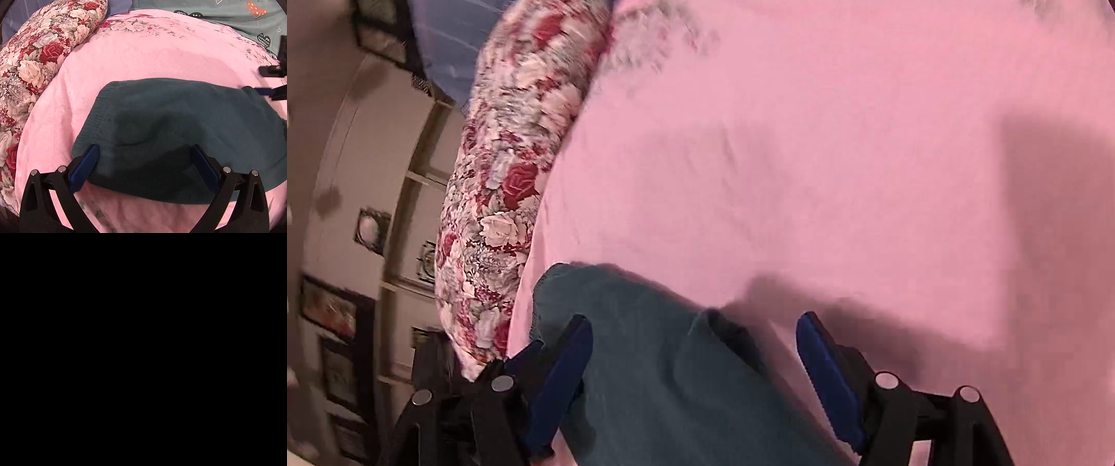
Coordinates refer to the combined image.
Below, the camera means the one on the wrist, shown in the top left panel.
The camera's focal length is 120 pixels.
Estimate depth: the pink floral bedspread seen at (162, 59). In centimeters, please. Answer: The pink floral bedspread seen at (162, 59) has a depth from the camera of 21 cm.
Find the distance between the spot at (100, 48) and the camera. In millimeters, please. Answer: The camera sees the spot at (100, 48) at a depth of 247 mm.
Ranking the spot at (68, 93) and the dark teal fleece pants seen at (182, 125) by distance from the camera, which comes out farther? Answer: From the camera's viewpoint, the farther of the spot at (68, 93) and the dark teal fleece pants seen at (182, 125) is the spot at (68, 93).
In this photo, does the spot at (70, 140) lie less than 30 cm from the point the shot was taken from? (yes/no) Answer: Yes
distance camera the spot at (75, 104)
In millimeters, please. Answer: The spot at (75, 104) appears at a camera distance of 159 mm.
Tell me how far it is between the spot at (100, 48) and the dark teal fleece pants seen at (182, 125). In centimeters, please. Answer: The distance from the spot at (100, 48) to the dark teal fleece pants seen at (182, 125) is 27 cm.
